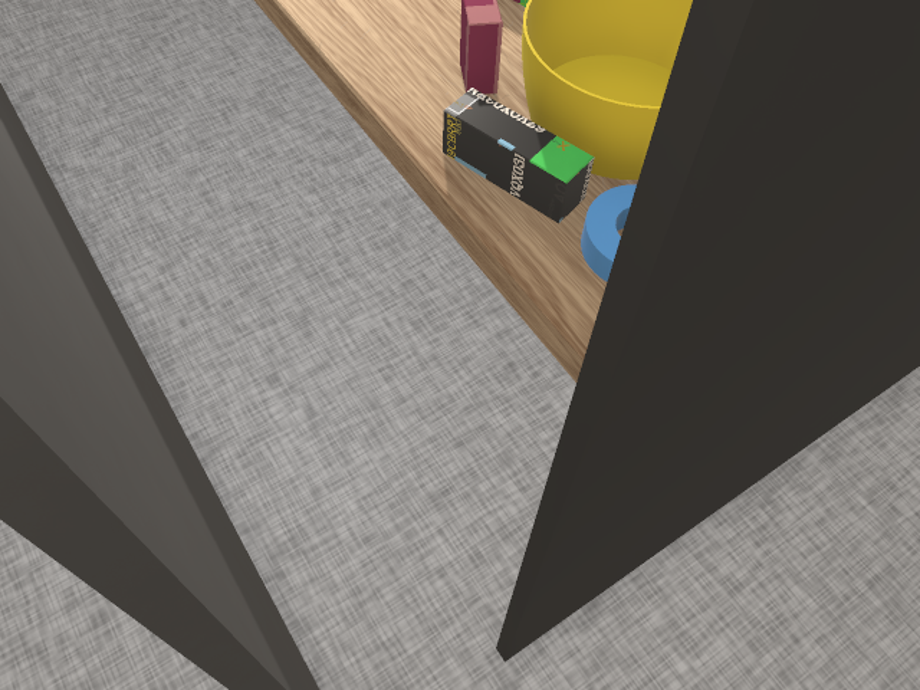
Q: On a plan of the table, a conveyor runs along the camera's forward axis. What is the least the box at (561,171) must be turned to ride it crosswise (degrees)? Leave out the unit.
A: 40
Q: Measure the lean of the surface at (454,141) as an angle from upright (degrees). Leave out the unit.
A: 0
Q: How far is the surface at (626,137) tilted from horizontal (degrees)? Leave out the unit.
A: 83
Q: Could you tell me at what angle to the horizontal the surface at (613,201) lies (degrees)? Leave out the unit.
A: 0
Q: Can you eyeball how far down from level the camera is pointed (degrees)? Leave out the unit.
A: 58
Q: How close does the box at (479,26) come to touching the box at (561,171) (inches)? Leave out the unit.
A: 1.3
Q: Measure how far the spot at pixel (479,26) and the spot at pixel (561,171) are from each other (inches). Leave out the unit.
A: 4.7
